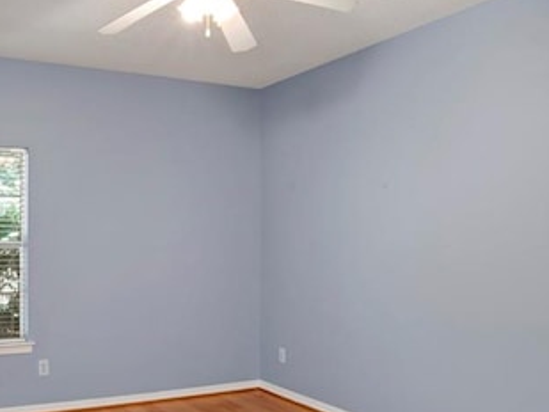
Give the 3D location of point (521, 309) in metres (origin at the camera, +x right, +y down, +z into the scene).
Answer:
(1.28, 0.56, 3.52)

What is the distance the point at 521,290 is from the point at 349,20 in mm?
1838

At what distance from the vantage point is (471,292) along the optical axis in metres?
3.78

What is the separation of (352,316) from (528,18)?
2.14 meters

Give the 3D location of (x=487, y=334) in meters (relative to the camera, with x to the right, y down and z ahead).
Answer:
(1.17, 0.73, 3.68)

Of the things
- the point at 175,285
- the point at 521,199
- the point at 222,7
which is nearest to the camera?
the point at 222,7

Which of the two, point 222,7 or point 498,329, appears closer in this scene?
point 222,7

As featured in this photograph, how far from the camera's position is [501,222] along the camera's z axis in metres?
3.65

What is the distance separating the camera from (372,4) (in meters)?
3.74

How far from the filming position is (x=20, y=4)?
3388 mm

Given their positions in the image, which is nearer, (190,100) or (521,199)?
(521,199)

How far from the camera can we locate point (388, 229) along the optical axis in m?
4.33

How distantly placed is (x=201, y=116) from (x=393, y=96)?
1648mm

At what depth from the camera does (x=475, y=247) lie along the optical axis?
3779 millimetres

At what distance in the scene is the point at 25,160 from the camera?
14.4ft

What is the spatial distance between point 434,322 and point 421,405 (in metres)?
0.54

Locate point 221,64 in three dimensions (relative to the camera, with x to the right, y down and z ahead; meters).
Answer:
(-0.42, -1.06, 4.79)

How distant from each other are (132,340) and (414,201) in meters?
2.34

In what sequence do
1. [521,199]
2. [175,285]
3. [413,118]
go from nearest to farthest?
1. [521,199]
2. [413,118]
3. [175,285]

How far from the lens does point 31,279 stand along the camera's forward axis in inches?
170

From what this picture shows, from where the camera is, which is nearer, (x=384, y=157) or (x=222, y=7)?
(x=222, y=7)

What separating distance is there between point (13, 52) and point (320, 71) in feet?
7.48

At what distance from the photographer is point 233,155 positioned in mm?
5404
